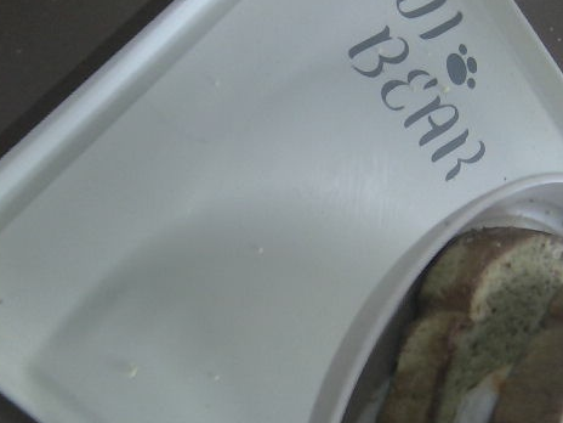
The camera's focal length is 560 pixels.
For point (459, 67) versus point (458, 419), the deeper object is point (459, 67).
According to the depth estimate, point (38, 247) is 18 cm from the camera.
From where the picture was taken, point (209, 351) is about 21 cm away.
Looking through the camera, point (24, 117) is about 18 cm away.
